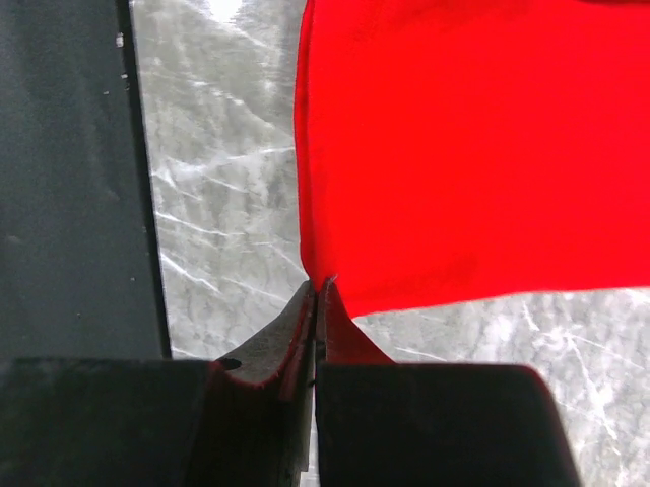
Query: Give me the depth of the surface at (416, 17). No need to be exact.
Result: It's 6 in away.
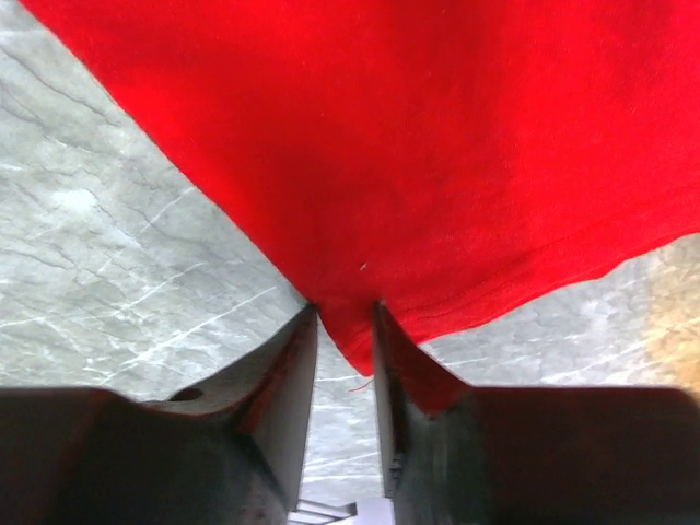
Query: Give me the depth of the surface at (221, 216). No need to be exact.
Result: It's 4 in away.
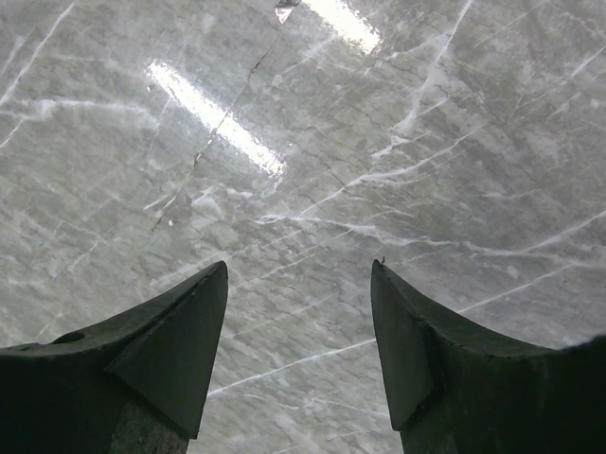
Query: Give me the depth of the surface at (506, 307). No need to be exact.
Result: It's 9 in away.
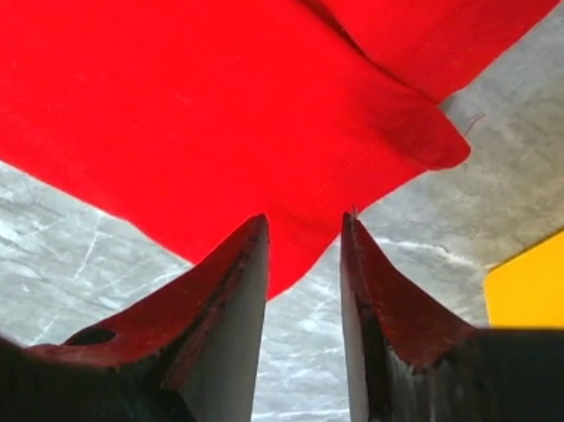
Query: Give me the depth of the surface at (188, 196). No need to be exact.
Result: It's 9 in away.
